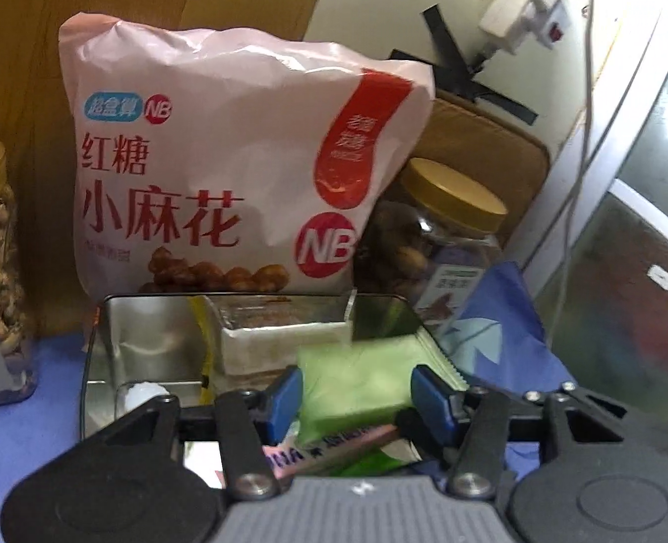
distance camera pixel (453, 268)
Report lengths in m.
0.279 m or so.
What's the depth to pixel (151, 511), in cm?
4.8 cm, roughly.
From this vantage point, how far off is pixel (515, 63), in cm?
Pixel (515, 63) sits about 31.0 cm away.
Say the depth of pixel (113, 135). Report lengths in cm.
15.7 cm, roughly.
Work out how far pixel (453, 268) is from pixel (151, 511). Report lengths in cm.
Around 26.6 cm, point to point.
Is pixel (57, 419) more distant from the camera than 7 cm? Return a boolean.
True
